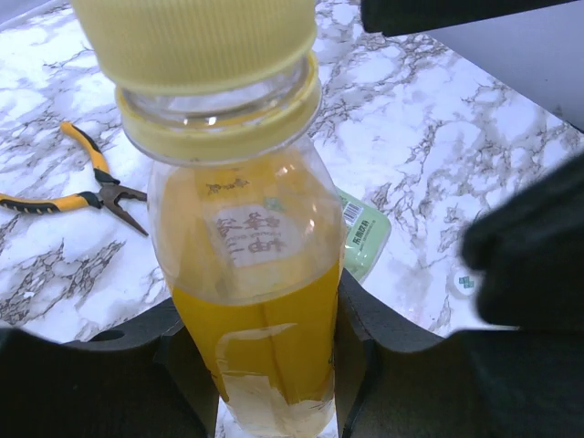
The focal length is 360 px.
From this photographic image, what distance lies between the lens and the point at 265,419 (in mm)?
115

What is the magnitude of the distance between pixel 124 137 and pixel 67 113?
0.073m

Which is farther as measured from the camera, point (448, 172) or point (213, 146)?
point (448, 172)

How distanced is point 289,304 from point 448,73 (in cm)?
58.5

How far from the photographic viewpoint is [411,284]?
38.9cm

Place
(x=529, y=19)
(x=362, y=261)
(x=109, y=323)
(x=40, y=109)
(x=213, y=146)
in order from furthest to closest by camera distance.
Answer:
(x=529, y=19), (x=40, y=109), (x=109, y=323), (x=362, y=261), (x=213, y=146)

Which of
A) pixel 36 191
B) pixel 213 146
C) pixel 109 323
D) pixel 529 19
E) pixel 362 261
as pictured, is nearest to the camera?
pixel 213 146

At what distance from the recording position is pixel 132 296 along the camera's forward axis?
1.107ft

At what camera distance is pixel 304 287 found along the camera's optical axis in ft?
0.266

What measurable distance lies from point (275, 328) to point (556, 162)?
577 mm

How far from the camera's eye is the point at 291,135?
0.205ft

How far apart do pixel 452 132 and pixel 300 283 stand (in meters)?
0.492

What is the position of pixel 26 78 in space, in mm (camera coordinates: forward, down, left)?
(424, -174, 322)

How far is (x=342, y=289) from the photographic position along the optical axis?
4.28 inches

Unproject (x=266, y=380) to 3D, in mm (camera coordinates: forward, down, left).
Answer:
(96, 42, 8)

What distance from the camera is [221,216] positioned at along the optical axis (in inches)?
2.75

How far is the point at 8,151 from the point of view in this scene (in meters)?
0.380

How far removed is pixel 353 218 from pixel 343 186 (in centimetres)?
11.6

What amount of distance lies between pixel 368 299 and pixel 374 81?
1.583ft

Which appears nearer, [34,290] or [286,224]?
[286,224]

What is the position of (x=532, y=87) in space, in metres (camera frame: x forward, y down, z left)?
(0.585, -0.226, -0.393)

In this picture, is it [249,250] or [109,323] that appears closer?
[249,250]

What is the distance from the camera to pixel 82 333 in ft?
1.040
